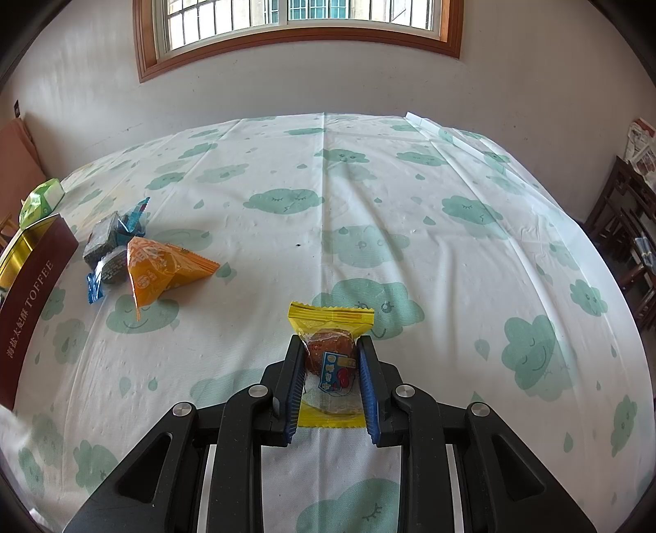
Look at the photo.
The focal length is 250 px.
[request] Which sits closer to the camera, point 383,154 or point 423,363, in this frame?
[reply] point 423,363
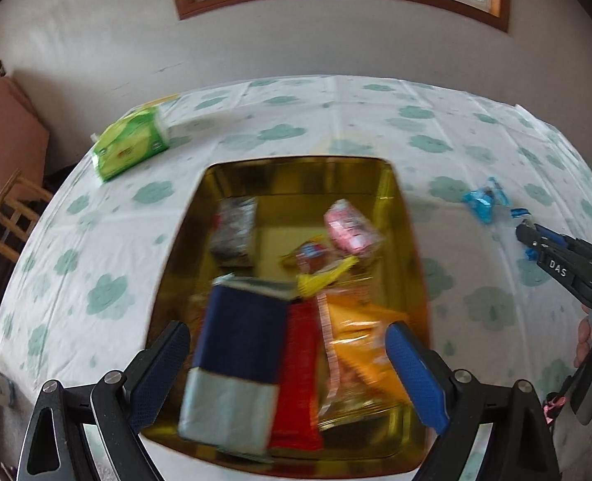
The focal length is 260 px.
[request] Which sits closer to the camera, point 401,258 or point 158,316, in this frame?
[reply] point 158,316
